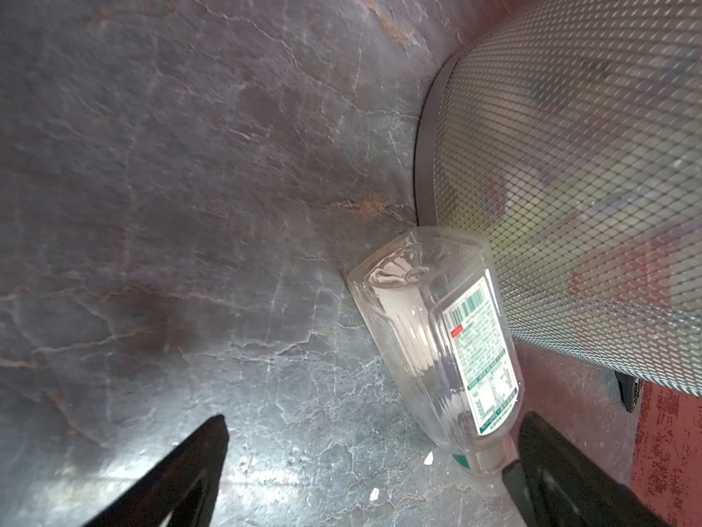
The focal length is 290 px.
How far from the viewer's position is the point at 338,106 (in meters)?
0.156

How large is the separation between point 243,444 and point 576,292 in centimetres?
16.2

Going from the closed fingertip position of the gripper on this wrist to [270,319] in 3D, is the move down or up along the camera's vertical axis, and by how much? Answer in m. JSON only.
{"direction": "up", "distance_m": 0.026}

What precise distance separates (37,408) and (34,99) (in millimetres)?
91

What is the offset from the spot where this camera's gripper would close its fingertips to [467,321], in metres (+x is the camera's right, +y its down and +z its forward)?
(0.044, -0.027, 0.031)

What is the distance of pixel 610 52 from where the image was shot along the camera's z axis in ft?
0.344

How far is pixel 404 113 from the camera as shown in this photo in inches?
7.13

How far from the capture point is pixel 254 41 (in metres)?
0.133

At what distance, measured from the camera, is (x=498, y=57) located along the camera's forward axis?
158mm

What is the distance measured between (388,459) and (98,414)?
0.493ft

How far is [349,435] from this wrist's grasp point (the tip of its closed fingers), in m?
0.085

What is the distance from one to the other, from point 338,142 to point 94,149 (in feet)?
0.320

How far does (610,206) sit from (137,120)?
178 mm

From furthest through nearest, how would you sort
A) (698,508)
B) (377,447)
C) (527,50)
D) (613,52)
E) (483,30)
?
(698,508) → (483,30) → (377,447) → (527,50) → (613,52)

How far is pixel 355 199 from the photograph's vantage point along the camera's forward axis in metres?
0.164

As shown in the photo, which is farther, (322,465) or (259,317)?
(322,465)

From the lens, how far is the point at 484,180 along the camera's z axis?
147 millimetres

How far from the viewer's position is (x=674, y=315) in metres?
0.100

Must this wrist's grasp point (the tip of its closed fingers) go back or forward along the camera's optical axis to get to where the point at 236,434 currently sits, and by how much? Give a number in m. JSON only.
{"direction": "forward", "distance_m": 0.042}

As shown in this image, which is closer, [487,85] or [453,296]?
[453,296]

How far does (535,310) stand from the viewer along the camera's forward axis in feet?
0.477

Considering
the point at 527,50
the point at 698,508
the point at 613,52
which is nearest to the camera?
the point at 613,52

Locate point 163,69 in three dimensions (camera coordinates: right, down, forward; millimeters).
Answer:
(-70, -68, 116)

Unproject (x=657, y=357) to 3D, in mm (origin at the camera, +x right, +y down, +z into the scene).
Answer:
(128, 37, 113)

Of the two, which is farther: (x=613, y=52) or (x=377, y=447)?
(x=377, y=447)

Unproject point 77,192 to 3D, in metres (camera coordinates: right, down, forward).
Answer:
(-0.091, -0.022, 0.106)

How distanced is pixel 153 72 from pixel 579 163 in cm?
16.6
